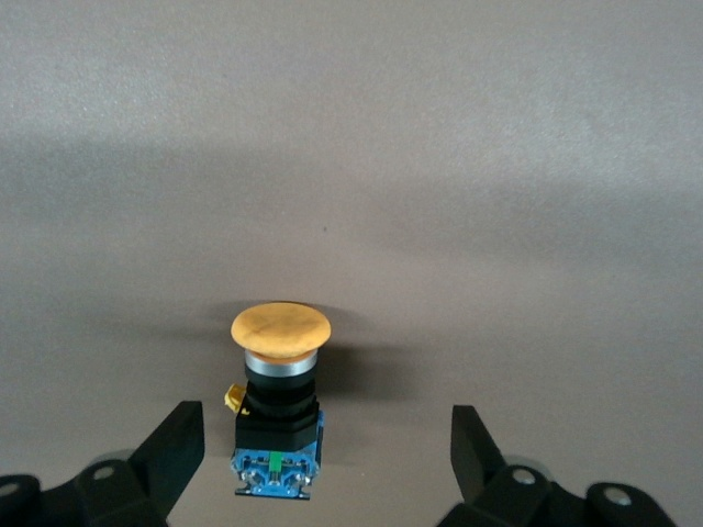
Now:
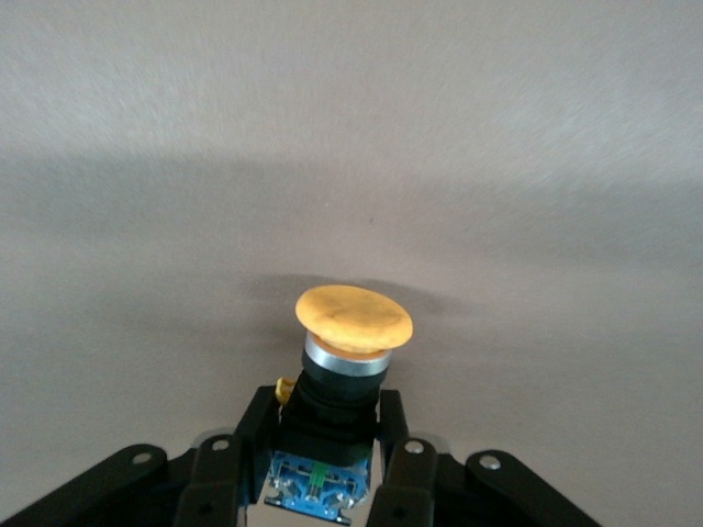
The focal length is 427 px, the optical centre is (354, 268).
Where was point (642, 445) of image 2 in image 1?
[567, 435]
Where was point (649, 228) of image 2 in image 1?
[574, 242]
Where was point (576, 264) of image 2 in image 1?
[510, 272]
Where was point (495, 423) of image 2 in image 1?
[438, 416]
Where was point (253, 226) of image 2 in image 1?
[212, 231]
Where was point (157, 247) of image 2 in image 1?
[119, 249]
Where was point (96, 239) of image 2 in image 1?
[57, 240]
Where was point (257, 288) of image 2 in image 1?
[216, 289]
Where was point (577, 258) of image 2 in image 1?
[511, 267]
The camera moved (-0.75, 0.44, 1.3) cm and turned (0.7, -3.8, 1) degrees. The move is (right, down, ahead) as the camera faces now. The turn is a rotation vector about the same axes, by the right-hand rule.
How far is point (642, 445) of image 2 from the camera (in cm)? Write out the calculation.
Match in image 1: (567, 435)
Lens distortion: small
Corrected for the turn = (567, 435) rotated by (-0.7, 3.8, -1) degrees = (608, 443)
Parallax in x = 608 − 642 = -34 px
Pixels from centre = 608 − 354 = 254 px
Depth = (focal length × move right − pixels from centre × move ahead) ÷ parallax = (427 × (-0.75) − 254 × 1.3) ÷ (-34) = (-320.25 − 330.2) ÷ (-34) = -650.45 ÷ (-34) = 19.1 cm
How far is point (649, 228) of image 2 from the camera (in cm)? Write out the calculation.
Match in image 1: (574, 242)
Lens distortion: small
Corrected for the turn = (574, 242) rotated by (-0.7, 3.8, -1) degrees = (611, 242)
Parallax in x = 611 − 649 = -38 px
Pixels from centre = 611 − 354 = 257 px
Depth = (focal length × move right − pixels from centre × move ahead) ÷ parallax = (427 × (-0.75) − 257 × 1.3) ÷ (-38) = (-320.25 − 334.1) ÷ (-38) = -654.35 ÷ (-38) = 17.2 cm
